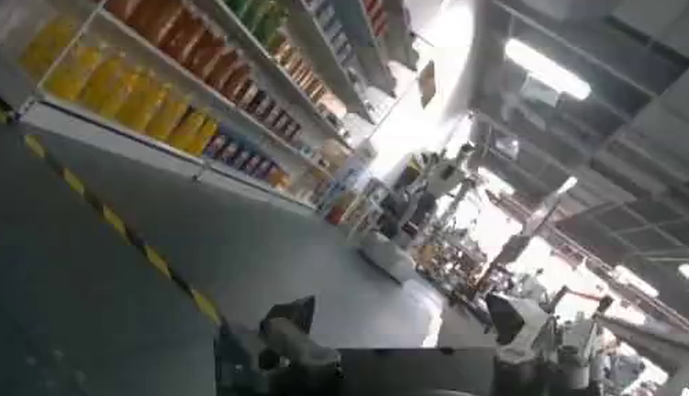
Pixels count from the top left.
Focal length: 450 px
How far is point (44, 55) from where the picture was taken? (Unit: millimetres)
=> 1511mm
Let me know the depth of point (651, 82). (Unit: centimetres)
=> 342.7cm
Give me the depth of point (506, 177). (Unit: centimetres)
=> 597.8cm
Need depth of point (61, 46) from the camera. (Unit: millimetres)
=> 1510mm
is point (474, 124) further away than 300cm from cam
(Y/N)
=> Y
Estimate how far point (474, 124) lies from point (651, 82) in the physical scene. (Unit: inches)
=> 111.0in
